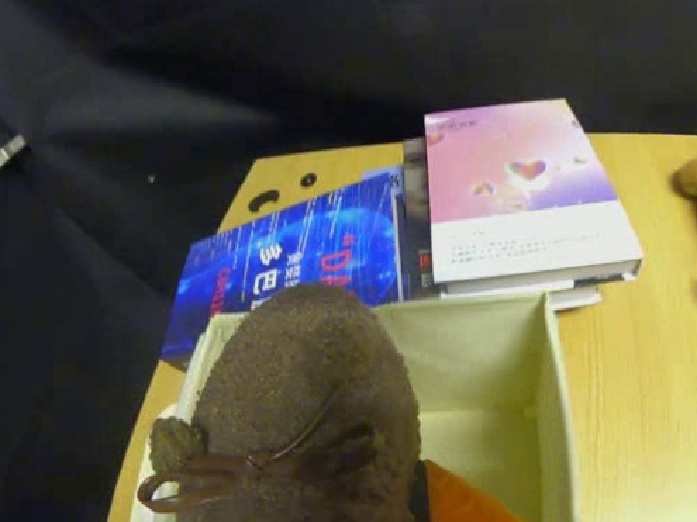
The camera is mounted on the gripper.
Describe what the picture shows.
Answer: A brown fuzzy shoe with a bow is held over a pale open box on a wooden table, with several books behind it and a dark cloth in the background.
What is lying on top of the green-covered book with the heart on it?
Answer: Nothing; that book's cover is pink, purple and white.
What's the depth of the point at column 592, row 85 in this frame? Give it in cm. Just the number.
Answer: 49.9
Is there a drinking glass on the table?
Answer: No, there is no drinking glass in view.
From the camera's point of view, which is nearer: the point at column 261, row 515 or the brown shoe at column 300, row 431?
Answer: point at column 261, row 515
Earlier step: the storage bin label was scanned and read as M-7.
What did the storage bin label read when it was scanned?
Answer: The storage bin label read M-7.
